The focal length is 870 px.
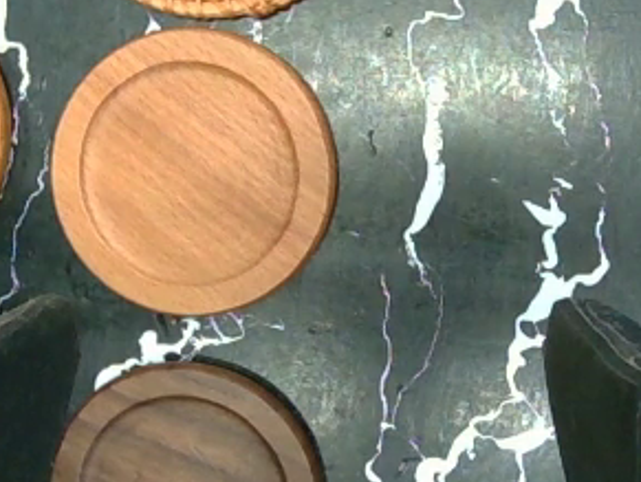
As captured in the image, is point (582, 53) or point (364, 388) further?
point (364, 388)

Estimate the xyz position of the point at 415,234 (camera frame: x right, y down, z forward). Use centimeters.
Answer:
(3.0, -0.2, 27.0)

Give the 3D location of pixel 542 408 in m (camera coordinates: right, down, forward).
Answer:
(0.070, 0.052, 0.271)

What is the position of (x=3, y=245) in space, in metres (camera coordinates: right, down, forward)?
(-0.104, 0.001, 0.288)

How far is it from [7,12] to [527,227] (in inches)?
7.03

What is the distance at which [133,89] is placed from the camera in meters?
0.270

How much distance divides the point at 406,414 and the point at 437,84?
0.343 ft

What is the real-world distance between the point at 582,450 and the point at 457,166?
148 mm

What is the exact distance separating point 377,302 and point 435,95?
0.220 feet

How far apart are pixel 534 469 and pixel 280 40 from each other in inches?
6.17

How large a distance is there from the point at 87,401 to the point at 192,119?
0.319 feet

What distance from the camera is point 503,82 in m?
0.261

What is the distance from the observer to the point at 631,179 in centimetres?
25.9

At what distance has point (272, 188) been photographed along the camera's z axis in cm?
26.8

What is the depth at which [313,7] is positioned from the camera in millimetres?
266

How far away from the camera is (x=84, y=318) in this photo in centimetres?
28.8

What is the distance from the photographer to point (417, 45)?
0.862 feet

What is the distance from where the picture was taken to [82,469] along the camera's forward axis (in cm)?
28.7

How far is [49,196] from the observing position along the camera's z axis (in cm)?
28.4
